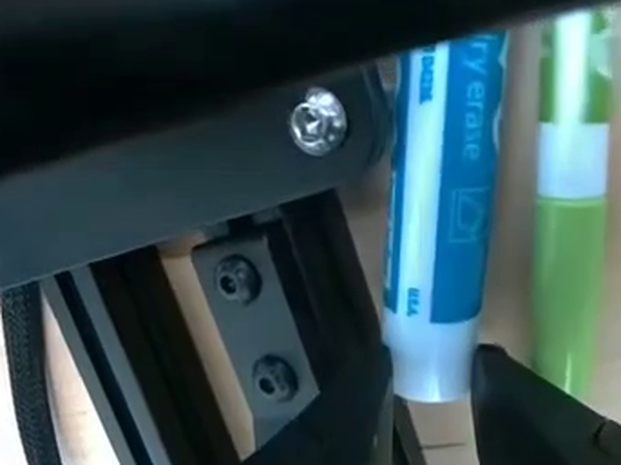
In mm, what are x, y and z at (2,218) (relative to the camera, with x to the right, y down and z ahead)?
(-64, -3, 133)

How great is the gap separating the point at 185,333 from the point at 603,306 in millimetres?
101

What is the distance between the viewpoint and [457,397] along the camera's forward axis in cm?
9.7

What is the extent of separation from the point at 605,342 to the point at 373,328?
45 mm

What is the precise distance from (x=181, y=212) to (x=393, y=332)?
0.04m

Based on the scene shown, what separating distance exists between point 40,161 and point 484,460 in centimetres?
9.8

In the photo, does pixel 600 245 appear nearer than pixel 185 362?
Yes

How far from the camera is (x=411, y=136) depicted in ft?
0.29

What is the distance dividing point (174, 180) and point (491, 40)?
0.06m

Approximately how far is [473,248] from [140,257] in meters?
0.09

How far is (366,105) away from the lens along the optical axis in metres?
0.09

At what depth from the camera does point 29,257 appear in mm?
134

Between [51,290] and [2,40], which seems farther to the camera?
[51,290]

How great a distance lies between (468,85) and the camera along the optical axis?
0.08 meters

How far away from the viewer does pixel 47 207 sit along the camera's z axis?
126 mm

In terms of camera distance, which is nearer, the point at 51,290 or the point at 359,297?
the point at 359,297

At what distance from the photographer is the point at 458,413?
0.391 ft

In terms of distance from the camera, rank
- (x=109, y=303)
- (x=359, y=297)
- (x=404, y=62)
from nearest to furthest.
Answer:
(x=404, y=62) < (x=359, y=297) < (x=109, y=303)

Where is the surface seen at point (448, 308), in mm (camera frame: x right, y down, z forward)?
(22, 12, 93)

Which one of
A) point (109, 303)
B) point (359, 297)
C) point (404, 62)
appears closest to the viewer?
point (404, 62)

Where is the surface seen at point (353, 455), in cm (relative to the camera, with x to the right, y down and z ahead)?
(0.5, 2.5, 6.4)

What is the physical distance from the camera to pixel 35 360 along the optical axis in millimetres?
185

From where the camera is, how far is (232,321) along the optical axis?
11.1cm
